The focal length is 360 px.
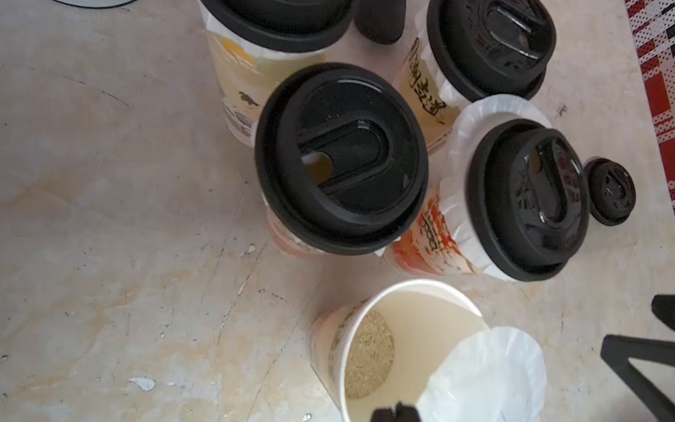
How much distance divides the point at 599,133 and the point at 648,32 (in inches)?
11.64

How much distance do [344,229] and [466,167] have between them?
84 mm

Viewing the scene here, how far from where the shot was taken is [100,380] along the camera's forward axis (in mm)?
283

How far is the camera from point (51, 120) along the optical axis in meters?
0.31

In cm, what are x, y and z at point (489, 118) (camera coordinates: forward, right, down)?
(20.5, 9.2, -5.1)

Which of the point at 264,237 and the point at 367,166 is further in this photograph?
the point at 264,237

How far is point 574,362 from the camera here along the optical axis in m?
0.39

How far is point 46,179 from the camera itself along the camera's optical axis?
0.999ft

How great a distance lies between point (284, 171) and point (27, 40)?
28.9 cm

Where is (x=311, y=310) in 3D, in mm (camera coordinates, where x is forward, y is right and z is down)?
(327, -20, 84)

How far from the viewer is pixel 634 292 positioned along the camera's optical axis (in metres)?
0.43

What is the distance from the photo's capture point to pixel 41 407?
27.3 cm

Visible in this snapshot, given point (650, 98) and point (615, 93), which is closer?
point (615, 93)

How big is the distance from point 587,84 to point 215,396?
0.59m

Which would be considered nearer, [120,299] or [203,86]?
[120,299]

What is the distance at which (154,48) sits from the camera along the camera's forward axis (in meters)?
0.34

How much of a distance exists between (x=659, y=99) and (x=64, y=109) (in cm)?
83.3

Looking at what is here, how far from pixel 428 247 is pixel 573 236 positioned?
9.6cm

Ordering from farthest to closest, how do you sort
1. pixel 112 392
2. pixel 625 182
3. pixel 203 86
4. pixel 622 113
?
1. pixel 622 113
2. pixel 625 182
3. pixel 203 86
4. pixel 112 392

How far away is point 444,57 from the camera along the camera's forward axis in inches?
8.11

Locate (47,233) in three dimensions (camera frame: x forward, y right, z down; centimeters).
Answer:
(29.6, -20.6, 1.6)

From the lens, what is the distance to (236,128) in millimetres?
322

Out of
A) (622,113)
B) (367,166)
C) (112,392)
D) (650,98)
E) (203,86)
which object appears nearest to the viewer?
(367,166)
